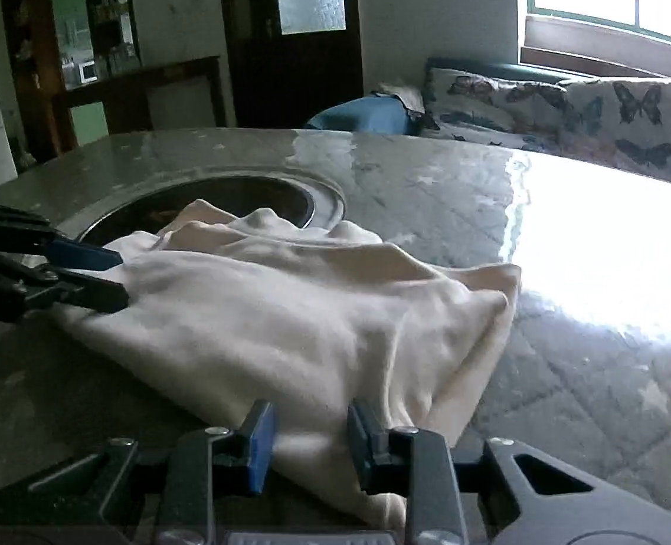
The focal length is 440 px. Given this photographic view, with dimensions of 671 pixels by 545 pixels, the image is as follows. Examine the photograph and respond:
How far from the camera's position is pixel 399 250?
19.5cm

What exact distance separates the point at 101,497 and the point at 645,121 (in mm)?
1857

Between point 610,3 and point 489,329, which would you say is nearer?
point 489,329

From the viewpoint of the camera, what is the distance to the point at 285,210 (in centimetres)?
39.6

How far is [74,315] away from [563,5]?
2767 mm

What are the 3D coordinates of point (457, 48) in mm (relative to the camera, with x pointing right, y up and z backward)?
(570, 1048, -1792)

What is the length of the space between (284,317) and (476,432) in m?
0.092

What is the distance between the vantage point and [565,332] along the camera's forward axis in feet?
0.707

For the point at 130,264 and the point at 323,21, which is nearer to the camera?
the point at 130,264

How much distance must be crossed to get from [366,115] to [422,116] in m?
0.392

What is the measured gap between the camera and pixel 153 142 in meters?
0.717

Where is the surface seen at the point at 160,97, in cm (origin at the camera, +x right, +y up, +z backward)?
(-118.9, 123.6, -269.2)

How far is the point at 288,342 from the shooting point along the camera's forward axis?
0.158 m

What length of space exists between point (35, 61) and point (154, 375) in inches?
186.36

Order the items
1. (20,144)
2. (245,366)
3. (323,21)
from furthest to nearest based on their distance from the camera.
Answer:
(20,144), (323,21), (245,366)

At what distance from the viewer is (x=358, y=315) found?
164 millimetres

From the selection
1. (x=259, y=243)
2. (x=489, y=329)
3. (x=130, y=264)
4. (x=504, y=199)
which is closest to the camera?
(x=489, y=329)

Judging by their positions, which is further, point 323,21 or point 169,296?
point 323,21

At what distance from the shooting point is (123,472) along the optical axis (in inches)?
2.81

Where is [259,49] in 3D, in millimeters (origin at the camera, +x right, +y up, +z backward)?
(-462, 1434, -2503)

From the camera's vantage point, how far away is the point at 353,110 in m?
1.430

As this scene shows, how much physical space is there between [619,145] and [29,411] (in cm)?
181.3

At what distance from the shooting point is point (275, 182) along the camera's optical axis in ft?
1.486
